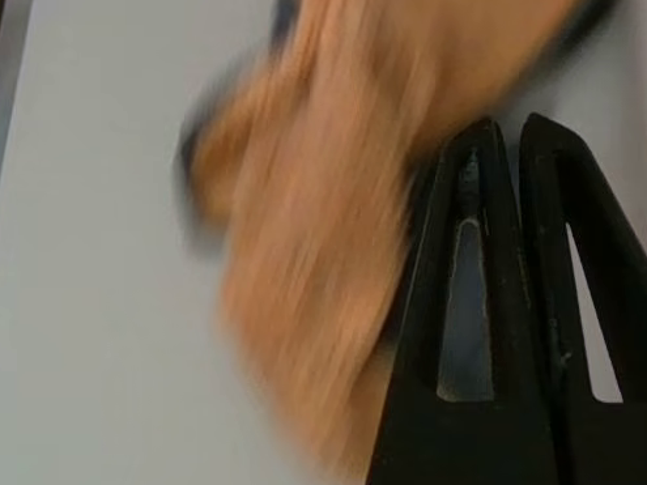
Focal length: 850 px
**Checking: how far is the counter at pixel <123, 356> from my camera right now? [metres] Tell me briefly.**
Somewhere near 0.285 m.

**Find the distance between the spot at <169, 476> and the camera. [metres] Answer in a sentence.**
The spot at <169, 476> sits about 0.267 m away.

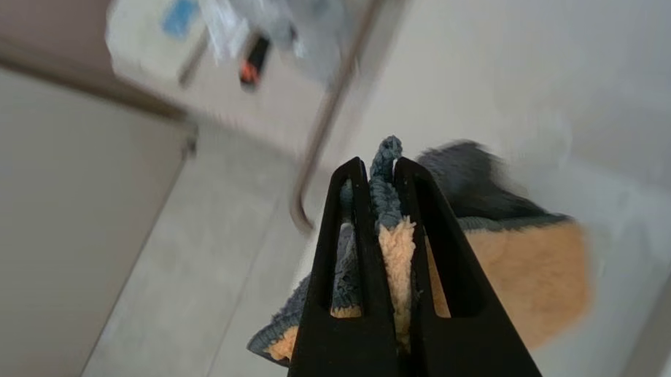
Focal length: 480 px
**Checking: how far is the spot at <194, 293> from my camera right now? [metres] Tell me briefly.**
Somewhere near 1.449 m.

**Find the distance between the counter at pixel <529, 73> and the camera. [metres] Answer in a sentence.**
The counter at pixel <529, 73> sits about 0.311 m away.

